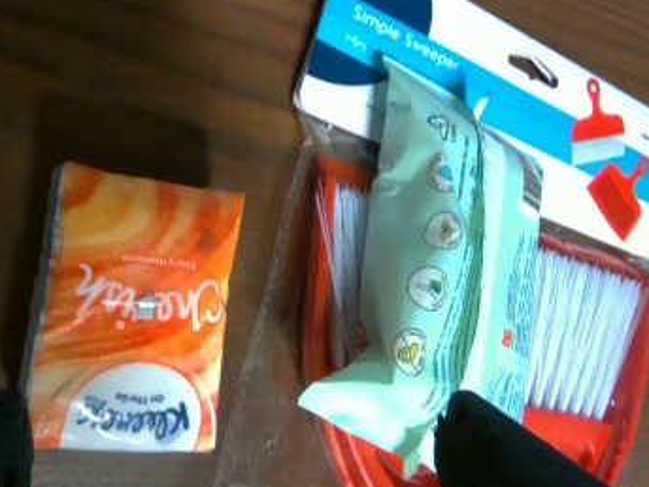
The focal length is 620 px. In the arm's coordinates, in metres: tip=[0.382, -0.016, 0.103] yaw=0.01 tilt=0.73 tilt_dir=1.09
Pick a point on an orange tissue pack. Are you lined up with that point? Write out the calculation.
Orange tissue pack: pixel (131, 310)
Where the gripper would land if lowered straight down: (123, 377)
Gap right in the picture: about 0.001 m
Gap up in the picture: about 0.017 m
Picture right, in the arm's axes = (cos(yaw), sin(yaw)) = (cos(0.01), sin(0.01)) = (1.000, 0.010)
Picture up, in the arm's axes = (-sin(yaw), cos(yaw)) = (-0.010, 1.000)
Move = gap right * picture right + gap up * picture up = 0.001 * (1.000, 0.010) + 0.017 * (-0.010, 1.000) = (0.001, 0.017) m
Target = tip + move = (0.382, -0.016) + (0.001, 0.017) = (0.383, 0.001) m
Distance to move = sqrt(0.001^2 + 0.017^2) = 0.017 m
Lined up (within 0.02 m)? 0.017 < 0.02, so yes
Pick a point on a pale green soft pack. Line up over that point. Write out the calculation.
Pale green soft pack: pixel (438, 274)
Where the gripper would land if lowered straight down: (123, 377)
Gap right in the picture: about 0.088 m
Gap up in the picture: about 0.028 m
Picture right, in the arm's axes = (cos(yaw), sin(yaw)) = (cos(0.01), sin(0.01)) = (1.000, 0.010)
Picture up, in the arm's axes = (-sin(yaw), cos(yaw)) = (-0.010, 1.000)
Move = gap right * picture right + gap up * picture up = 0.088 * (1.000, 0.010) + 0.028 * (-0.010, 1.000) = (0.088, 0.029) m
Target = tip + move = (0.382, -0.016) + (0.088, 0.029) = (0.470, 0.013) m
Distance to move = sqrt(0.088^2 + 0.029^2) = 0.093 m
Lined up before moving (within 0.02 m)? 0.093 >= 0.02, so no
